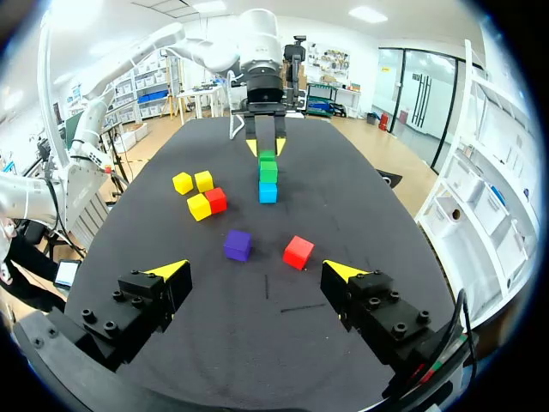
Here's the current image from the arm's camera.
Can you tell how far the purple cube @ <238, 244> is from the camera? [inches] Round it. Somewhere near 9 inches.
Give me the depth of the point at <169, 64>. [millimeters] About 3008 millimeters from the camera.
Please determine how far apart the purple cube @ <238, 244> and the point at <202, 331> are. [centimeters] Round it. Around 12 centimeters, point to point.
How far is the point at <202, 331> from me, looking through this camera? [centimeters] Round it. 16 centimeters.
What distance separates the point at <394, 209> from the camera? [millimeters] That's 316 millimeters.
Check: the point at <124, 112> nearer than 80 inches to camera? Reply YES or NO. NO.
